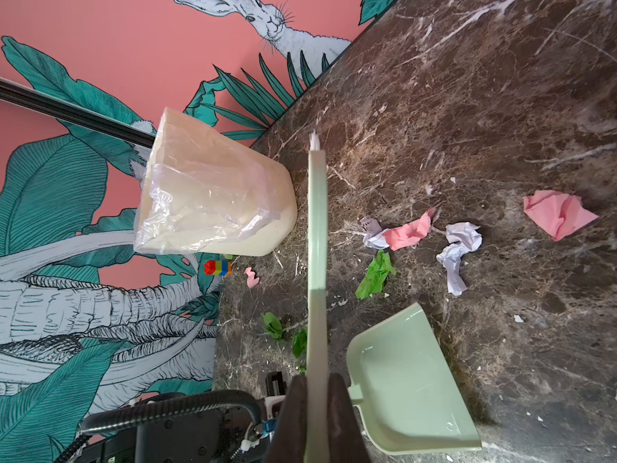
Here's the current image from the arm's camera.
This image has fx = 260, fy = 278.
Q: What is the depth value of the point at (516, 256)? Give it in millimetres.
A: I'd estimate 253 millimetres.
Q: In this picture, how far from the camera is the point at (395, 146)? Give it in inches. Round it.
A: The point at (395, 146) sits about 15 inches away.
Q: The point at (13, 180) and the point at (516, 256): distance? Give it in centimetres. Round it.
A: It's about 102 centimetres.
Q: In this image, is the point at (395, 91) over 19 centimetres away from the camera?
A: yes
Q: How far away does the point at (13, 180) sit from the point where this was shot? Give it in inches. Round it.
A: Its depth is about 26 inches.
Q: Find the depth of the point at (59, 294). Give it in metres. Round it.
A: Estimated at 0.66 metres.
